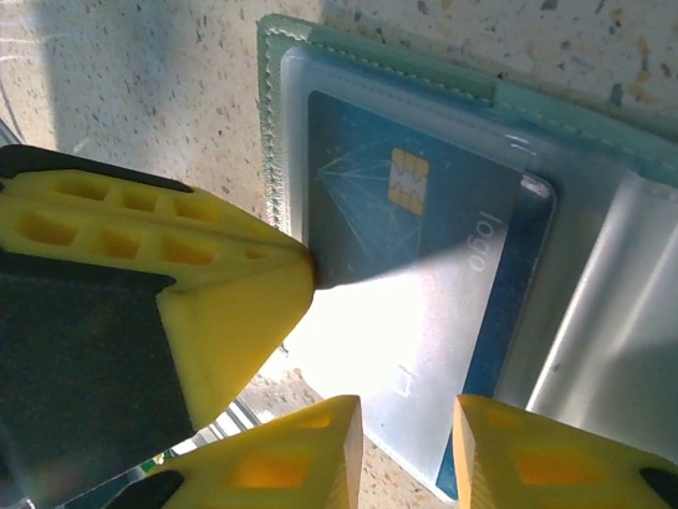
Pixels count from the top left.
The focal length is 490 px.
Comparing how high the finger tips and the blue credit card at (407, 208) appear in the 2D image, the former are lower.
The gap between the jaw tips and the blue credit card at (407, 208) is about 0.040 m.
